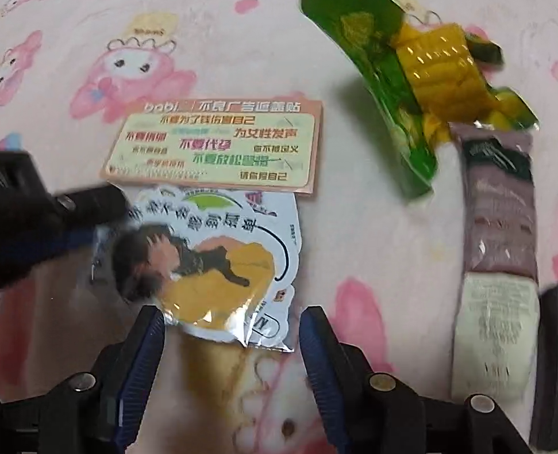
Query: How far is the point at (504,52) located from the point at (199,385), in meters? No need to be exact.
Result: Taking depth into account, the point at (504,52) and the point at (199,385) are 0.25 m apart.
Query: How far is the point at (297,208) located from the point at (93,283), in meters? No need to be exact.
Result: Taking depth into account, the point at (297,208) and the point at (93,283) are 0.10 m apart.
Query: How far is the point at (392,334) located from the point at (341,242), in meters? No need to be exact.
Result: Taking depth into account, the point at (392,334) and the point at (341,242) are 0.04 m apart.
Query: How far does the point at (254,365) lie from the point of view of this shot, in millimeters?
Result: From where the picture was taken, the point at (254,365) is about 133 mm away.
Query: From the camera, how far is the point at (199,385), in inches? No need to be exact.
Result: In camera coordinates, the point at (199,385) has a depth of 5 in.
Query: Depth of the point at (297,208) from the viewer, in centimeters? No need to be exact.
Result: From the viewpoint of this photo, the point at (297,208) is 15 cm away.
